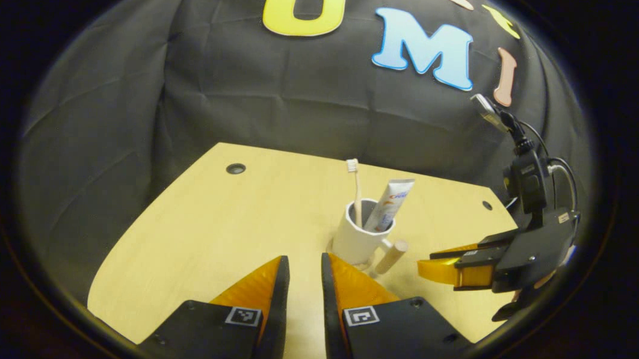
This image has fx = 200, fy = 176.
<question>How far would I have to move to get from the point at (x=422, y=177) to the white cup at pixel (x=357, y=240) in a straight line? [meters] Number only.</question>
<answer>0.522</answer>
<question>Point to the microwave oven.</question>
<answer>microwave oven not visible</answer>
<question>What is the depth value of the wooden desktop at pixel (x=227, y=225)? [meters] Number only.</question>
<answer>0.349</answer>
